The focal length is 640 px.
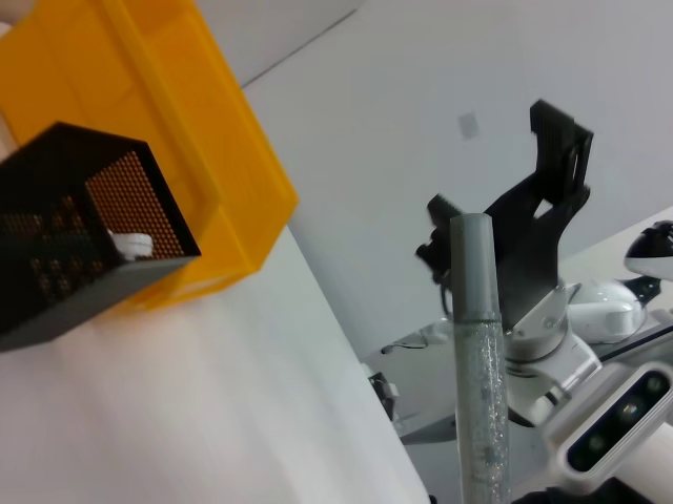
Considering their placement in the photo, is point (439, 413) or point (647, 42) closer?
point (647, 42)

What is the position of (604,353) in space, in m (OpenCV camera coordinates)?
(0.795, 0.287, 1.869)

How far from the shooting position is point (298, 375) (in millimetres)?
643

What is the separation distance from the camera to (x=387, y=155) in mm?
826

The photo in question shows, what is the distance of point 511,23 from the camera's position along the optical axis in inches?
30.32

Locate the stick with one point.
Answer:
[478, 358]

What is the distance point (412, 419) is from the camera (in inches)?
87.94

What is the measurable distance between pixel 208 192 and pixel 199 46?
18.9 centimetres

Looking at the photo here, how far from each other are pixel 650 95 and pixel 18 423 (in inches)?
28.68

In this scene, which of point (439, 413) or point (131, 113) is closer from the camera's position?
point (131, 113)

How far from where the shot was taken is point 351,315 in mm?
867

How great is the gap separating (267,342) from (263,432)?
10.7 centimetres

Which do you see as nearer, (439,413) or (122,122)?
(122,122)

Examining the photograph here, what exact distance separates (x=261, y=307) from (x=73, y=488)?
1.069 ft

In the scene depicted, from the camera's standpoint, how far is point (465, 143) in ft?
2.631

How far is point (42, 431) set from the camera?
338 mm

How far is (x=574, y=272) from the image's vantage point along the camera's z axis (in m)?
2.342

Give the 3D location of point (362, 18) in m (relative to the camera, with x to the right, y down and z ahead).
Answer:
(0.042, -0.297, 0.808)
